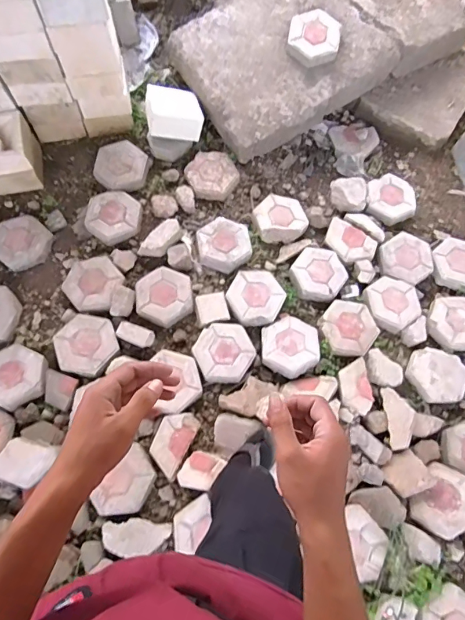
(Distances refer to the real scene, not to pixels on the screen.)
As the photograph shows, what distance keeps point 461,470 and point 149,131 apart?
5.465 ft

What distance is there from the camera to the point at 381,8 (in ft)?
5.896

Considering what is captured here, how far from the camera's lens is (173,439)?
139.5 cm

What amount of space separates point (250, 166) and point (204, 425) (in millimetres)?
1053

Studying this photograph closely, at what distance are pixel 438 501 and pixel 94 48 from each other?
189.2 cm

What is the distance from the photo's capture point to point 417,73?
6.267 ft

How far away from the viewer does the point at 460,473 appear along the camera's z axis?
54.28 inches

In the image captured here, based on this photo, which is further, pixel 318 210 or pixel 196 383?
pixel 318 210

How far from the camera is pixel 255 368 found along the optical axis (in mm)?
1528

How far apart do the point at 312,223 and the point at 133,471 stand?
1.126 metres

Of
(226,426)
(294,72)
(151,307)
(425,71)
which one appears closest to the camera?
(226,426)

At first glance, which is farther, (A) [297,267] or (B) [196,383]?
(A) [297,267]

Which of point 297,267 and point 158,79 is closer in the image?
point 297,267

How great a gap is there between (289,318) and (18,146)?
119.5cm

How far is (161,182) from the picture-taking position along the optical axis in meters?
1.793

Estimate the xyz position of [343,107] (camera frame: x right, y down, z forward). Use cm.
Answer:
(48.8, -89.1, 192.7)

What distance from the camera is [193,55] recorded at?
5.824ft

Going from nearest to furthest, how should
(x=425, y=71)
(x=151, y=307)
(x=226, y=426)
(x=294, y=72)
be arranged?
1. (x=226, y=426)
2. (x=151, y=307)
3. (x=294, y=72)
4. (x=425, y=71)

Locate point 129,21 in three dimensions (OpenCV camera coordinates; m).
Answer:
(-0.467, -1.301, 1.976)

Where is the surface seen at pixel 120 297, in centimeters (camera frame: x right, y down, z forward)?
(-39.3, -4.4, 153.3)

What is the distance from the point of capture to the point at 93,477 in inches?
15.47

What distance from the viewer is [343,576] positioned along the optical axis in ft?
1.223

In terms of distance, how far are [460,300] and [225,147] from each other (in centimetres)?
111.0
